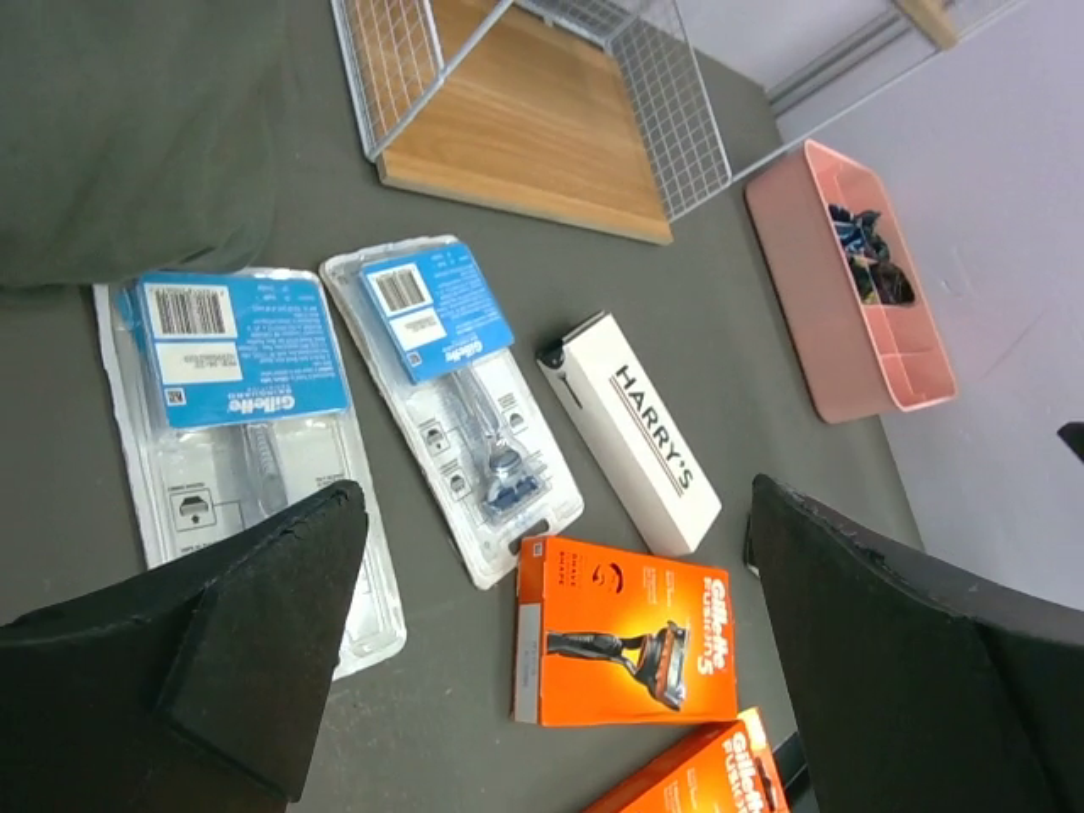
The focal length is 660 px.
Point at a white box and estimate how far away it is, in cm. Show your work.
Position in the image: (593, 368)
Opposite edges: (571, 332), (698, 544)
Apparent span = √((698 − 571)² + (544 − 332)²) = 247 px
True span ≈ 16.8 cm
Depth = focal length × true span / apparent span = 660 × 16.8 / 247 = 44.9 cm
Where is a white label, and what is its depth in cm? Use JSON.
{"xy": [187, 363], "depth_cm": 27.5}
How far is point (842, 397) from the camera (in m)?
0.687
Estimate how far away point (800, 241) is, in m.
0.702
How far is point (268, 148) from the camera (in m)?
0.281
